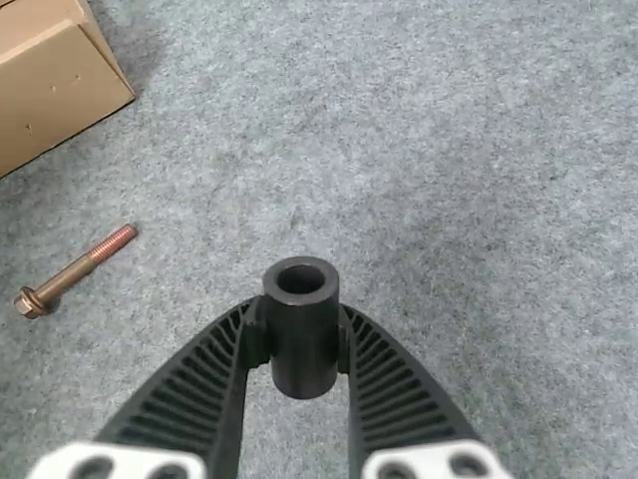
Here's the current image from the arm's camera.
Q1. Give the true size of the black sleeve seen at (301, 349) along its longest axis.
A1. Around 0.042 m

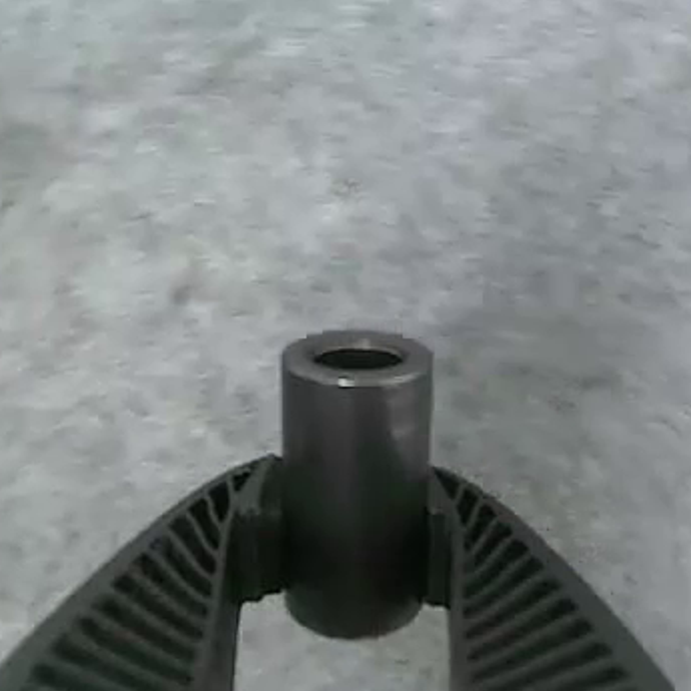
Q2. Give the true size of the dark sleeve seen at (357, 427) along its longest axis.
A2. Around 0.044 m

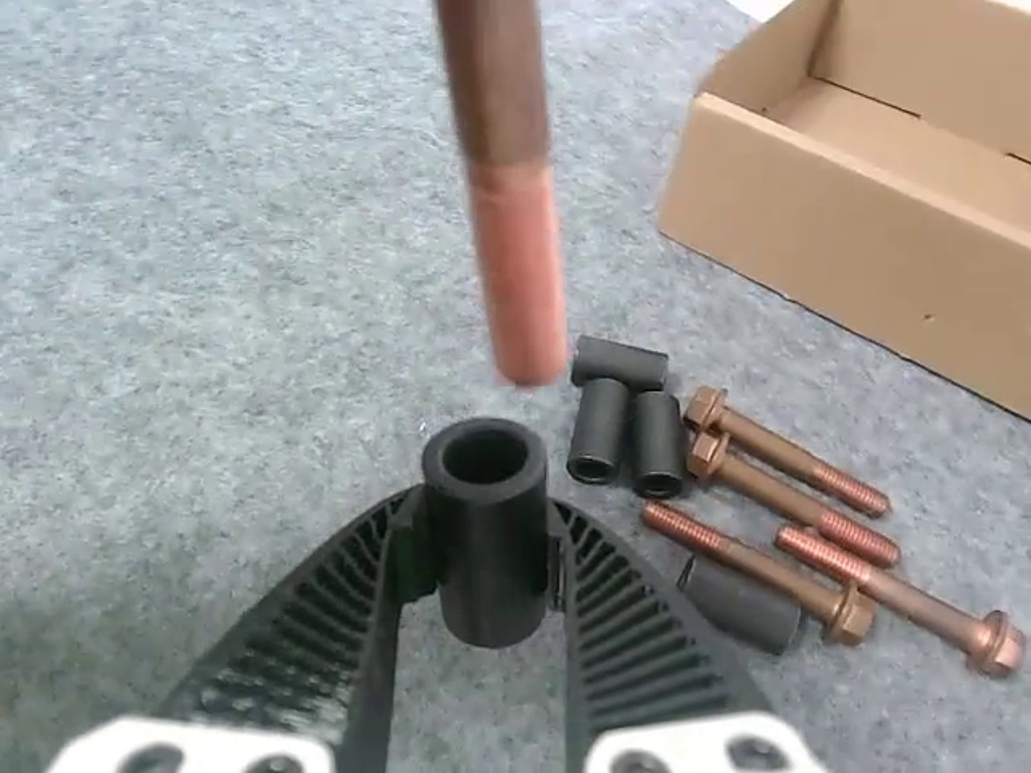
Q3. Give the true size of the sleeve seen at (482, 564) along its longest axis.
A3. Around 0.042 m

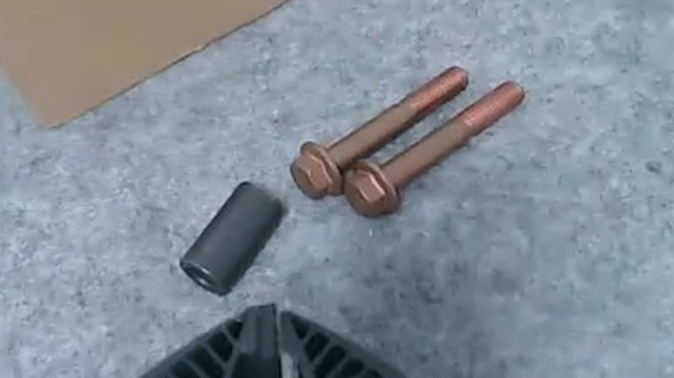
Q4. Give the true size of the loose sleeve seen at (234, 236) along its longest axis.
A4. Around 0.037 m

